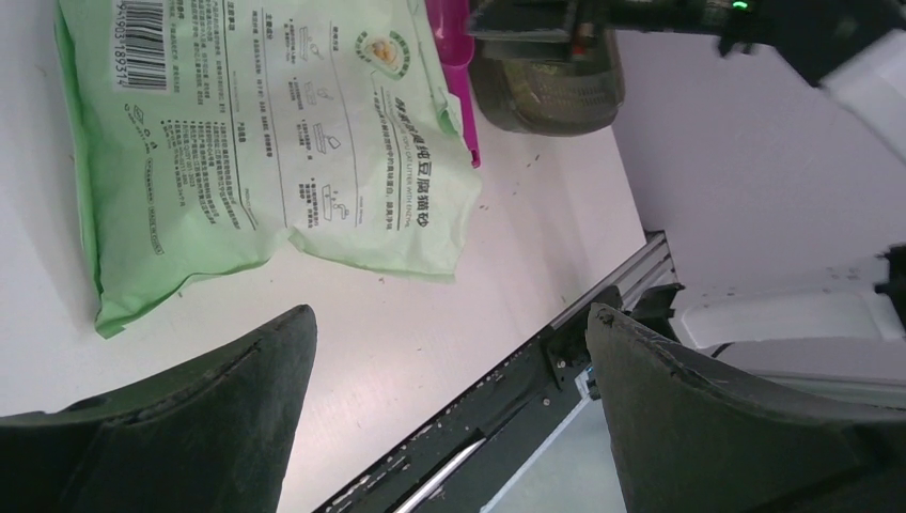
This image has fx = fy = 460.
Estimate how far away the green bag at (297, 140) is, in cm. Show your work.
True size: about 27.4 cm
Opposite edges: (77, 169), (459, 120)
Size in pixels = sqrt((459 - 77)^2 + (169 - 120)^2) = 385 px
Distance from the camera = focal length * true size / size in pixels = 460 * 27.4 / 385 = 32.7 cm
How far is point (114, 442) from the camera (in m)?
0.061
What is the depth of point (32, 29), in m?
0.307
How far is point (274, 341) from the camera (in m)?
0.114
